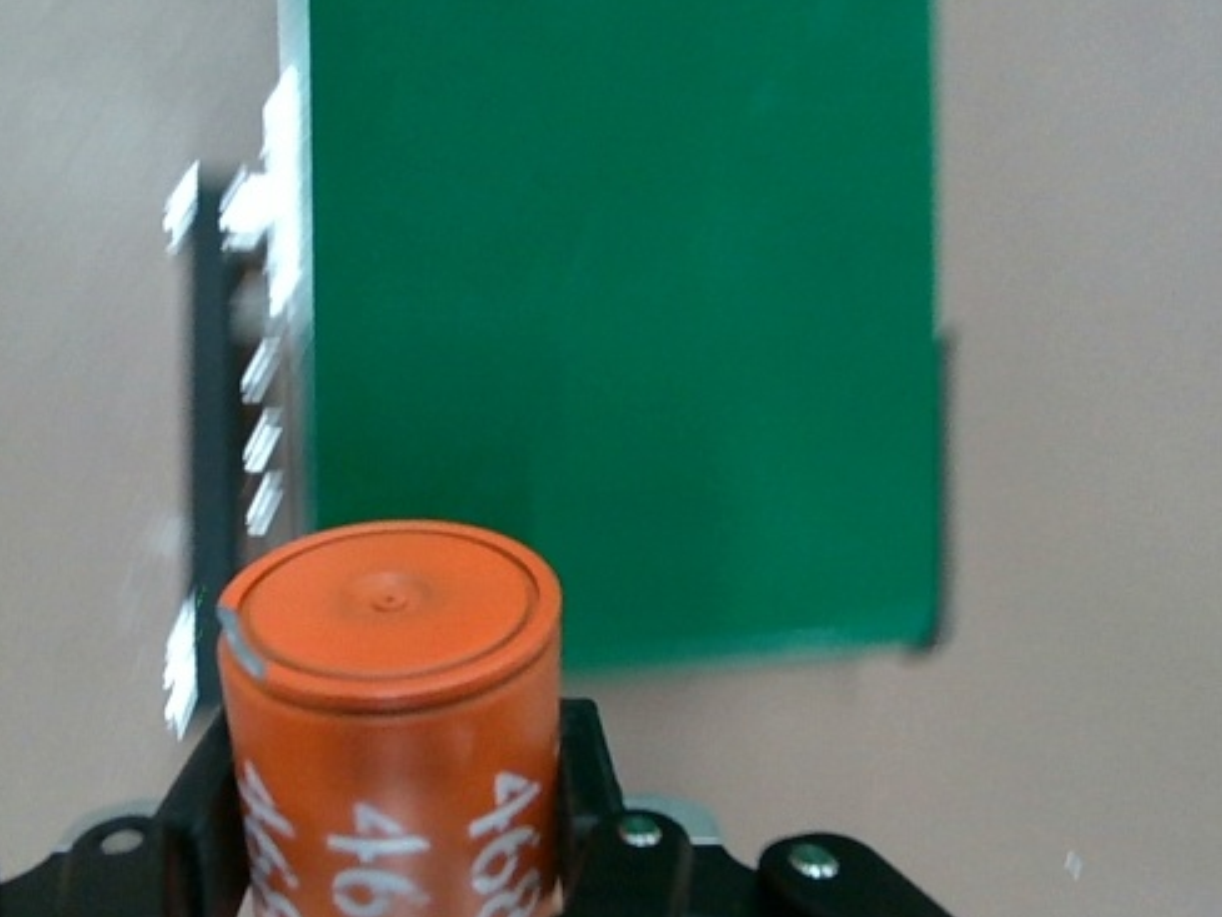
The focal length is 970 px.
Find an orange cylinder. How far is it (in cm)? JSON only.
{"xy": [393, 648], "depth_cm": 12.2}
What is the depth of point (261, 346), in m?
0.215
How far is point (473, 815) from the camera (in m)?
0.122
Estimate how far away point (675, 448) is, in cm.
21.6
